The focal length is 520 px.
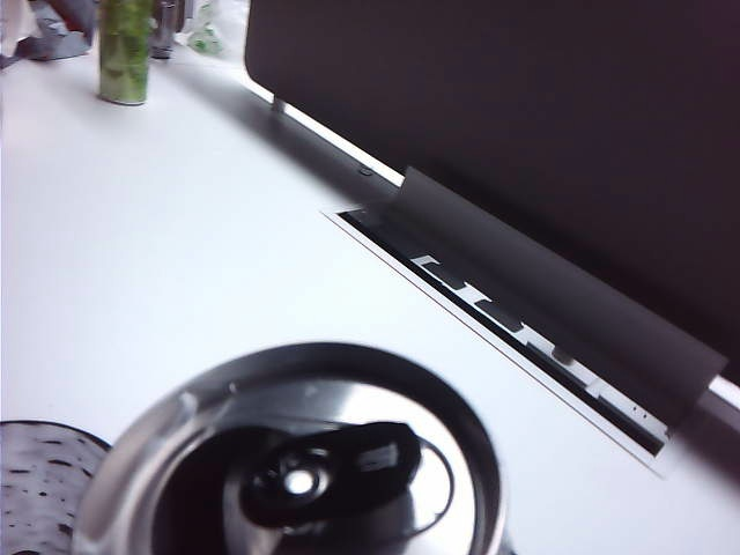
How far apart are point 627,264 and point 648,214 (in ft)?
0.158

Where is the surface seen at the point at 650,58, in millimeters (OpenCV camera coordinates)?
(225, -179, 434)

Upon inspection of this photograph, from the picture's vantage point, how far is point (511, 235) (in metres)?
0.523

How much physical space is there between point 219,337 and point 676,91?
403mm

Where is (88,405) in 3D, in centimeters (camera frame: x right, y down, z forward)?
(-15.6, 7.0, 28.6)

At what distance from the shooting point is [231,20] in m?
0.959

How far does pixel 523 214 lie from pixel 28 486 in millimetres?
475

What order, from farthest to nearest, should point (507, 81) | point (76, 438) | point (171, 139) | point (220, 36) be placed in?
point (220, 36), point (171, 139), point (507, 81), point (76, 438)

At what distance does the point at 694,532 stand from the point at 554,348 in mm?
169

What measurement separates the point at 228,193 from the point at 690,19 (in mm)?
433

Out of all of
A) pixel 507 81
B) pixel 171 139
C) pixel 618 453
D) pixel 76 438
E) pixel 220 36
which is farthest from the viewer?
pixel 220 36

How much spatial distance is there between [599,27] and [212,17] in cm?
74.5

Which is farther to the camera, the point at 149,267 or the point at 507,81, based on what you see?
the point at 507,81

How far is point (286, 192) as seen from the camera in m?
0.581

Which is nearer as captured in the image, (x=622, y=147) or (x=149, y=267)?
(x=149, y=267)

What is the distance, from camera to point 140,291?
0.376 m

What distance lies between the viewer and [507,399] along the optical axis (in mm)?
387

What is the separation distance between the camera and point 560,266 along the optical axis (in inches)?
19.41

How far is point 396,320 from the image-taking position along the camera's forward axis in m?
0.433

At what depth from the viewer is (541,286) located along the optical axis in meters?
0.508

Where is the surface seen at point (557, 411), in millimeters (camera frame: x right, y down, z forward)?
(135, 100, 392)

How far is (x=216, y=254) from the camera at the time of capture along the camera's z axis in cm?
44.0
